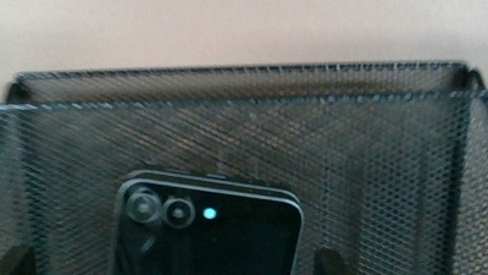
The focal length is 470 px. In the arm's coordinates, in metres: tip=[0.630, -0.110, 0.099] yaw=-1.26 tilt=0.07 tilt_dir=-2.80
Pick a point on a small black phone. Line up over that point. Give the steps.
Small black phone: at (205, 242)
Spot straight below the gripper: (181, 237)
Offset right in the picture ≈ 0.009 m
Offset up in the picture ≈ -0.002 m
Picture right, in the arm's axes = (cos(yaw), sin(yaw)) = (cos(-1.26), sin(-1.26)) = (0.306, -0.952)
Picture up, in the arm's axes = (-sin(yaw), cos(yaw)) = (0.952, 0.306)
Move = offset right × picture right + offset up × picture up = 0.009 × (0.306, -0.952) + (-0.002) × (0.952, 0.306) = (0.001, -0.009) m
New position = tip + move = (0.630, -0.110) + (0.001, -0.009) = (0.631, -0.119) m
Distance to move = √(0.001² + (-0.009)²) = 0.009 m
Lined up to begin with (within 0.02 m)? 0.009 < 0.02, so yes
